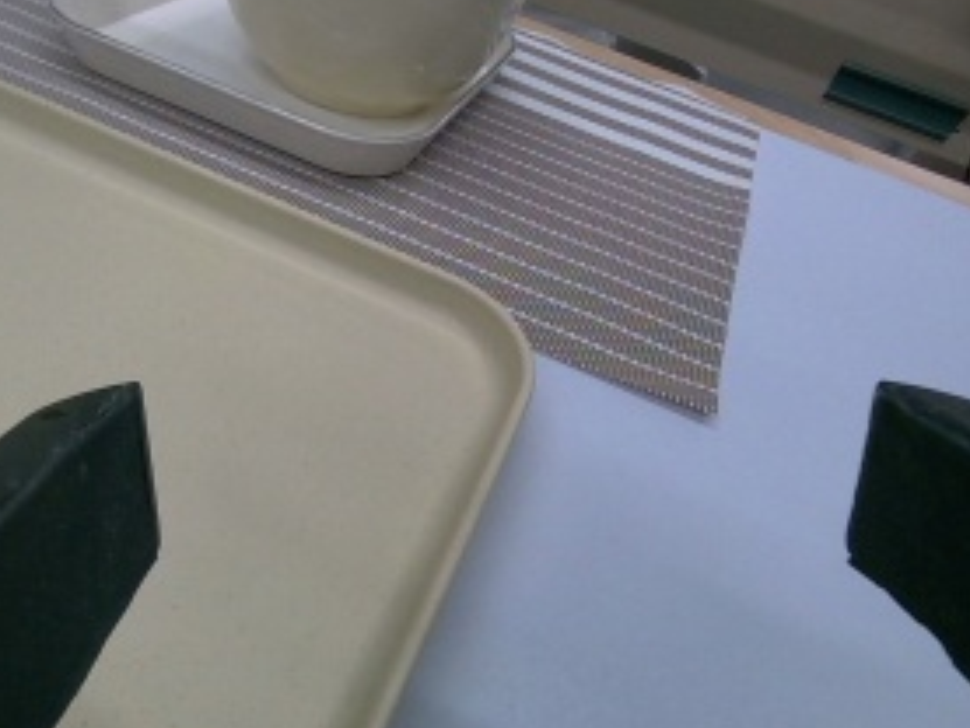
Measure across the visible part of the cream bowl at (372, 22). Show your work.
True span ≈ 9.2 cm
Edge pixels: (243, 29), (506, 29)
Span in pixels = 506 - 243 = 263 px
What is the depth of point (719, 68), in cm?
131.6
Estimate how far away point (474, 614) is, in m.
0.153
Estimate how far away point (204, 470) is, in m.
0.160
